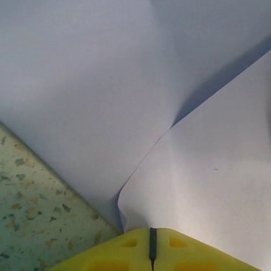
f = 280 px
Q1. Is the gripper going to be short of the paper at pixel (98, 60) even after moving 4cm in the direction it points? (yes/no)
A1. No.

Q2. What is the vertical displacement of the paper at pixel (98, 60) from the gripper axis in the gripper's frame?
A2. Up 5.6cm.

Q3. How far should the hand move laterally to line up with the paper at pixel (98, 60)?
A3. Left 1.7cm.

